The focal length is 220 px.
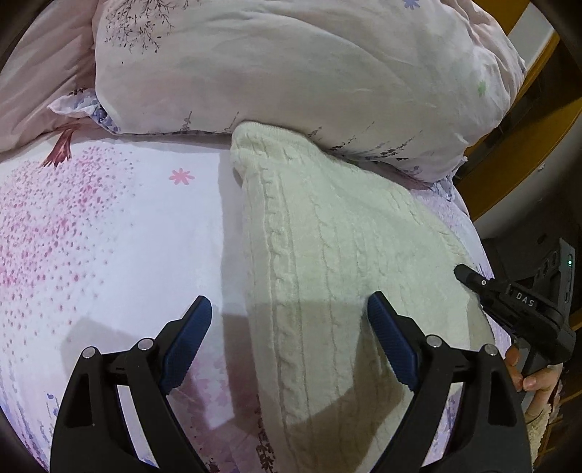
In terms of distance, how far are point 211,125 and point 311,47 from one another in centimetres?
10.4

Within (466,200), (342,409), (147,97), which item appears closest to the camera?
(342,409)

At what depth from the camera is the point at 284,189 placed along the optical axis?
0.421ft

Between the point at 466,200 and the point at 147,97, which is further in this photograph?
the point at 466,200

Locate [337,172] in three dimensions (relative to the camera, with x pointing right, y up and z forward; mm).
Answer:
(45, 60, 203)

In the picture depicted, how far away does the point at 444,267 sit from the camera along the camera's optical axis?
0.182 metres

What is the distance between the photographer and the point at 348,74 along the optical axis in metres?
0.133

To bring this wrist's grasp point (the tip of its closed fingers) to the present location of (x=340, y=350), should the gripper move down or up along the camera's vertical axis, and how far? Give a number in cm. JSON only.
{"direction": "down", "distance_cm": 1.8}

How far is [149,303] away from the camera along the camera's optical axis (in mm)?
103

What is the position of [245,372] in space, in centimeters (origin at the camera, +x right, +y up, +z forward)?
(-2.4, -7.5, 10.5)

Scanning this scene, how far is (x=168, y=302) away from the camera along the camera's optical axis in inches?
4.25

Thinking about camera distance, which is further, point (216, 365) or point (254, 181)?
point (254, 181)

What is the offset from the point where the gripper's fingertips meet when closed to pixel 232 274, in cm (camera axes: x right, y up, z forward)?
(-3.5, 1.2, 0.3)

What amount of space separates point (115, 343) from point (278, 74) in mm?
199

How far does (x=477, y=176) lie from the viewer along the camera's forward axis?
3.563 feet

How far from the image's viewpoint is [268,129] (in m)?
0.166

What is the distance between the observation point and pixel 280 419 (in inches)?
2.79

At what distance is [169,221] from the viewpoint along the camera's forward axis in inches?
5.22

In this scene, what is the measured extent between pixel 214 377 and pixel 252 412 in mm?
29

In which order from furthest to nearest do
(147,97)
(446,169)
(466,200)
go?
(466,200) → (446,169) → (147,97)

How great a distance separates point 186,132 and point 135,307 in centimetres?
15.2

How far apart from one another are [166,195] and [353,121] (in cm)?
16.7

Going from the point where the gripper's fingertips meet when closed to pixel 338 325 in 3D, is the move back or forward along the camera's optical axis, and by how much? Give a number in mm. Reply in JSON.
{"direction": "back", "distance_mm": 32}

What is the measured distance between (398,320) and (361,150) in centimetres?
19.7

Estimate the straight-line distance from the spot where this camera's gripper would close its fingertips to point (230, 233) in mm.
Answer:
57

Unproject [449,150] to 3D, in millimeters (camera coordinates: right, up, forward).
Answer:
(211, 114, 226)

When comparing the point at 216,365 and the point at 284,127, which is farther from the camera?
the point at 284,127
